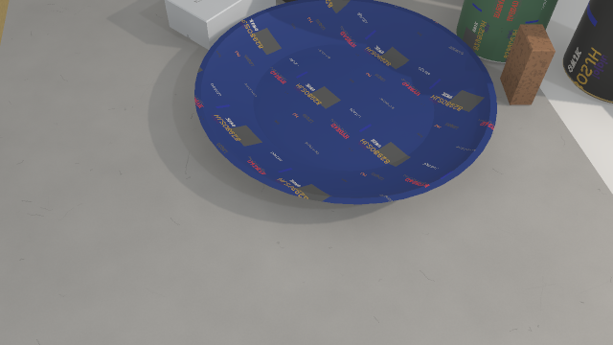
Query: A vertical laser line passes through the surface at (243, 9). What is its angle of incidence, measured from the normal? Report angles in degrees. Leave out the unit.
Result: 90
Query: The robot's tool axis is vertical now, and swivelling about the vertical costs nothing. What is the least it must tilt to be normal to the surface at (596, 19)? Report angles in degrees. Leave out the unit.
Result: 90
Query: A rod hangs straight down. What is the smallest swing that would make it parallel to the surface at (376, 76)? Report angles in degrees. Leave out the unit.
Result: 90
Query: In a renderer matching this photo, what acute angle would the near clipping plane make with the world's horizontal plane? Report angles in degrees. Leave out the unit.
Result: 39
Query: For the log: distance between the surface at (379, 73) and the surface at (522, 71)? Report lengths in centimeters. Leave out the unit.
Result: 10
